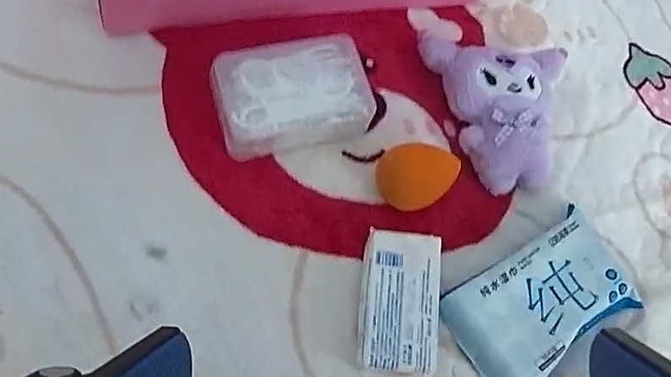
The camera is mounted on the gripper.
If the white packet at column 400, row 272 were exchanged with the wipes pack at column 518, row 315, would the white packet at column 400, row 272 have to travel leftward in the camera's view? no
Suppose a bug flipped the camera feed horizontally. Would the wipes pack then show up to the right or left of the white packet at column 400, row 272? left
